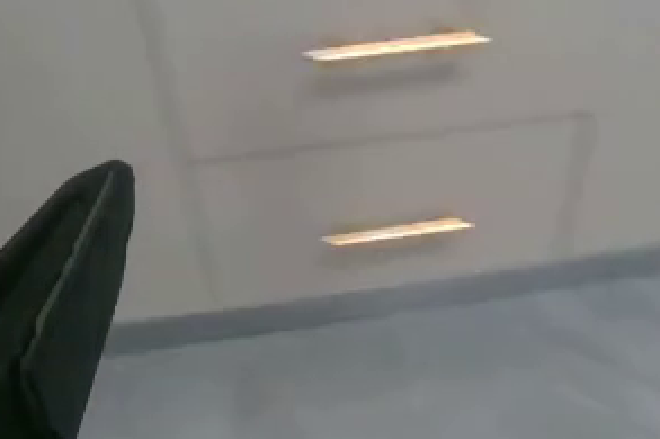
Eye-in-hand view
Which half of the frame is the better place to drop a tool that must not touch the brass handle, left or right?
Left

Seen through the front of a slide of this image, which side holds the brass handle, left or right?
Right

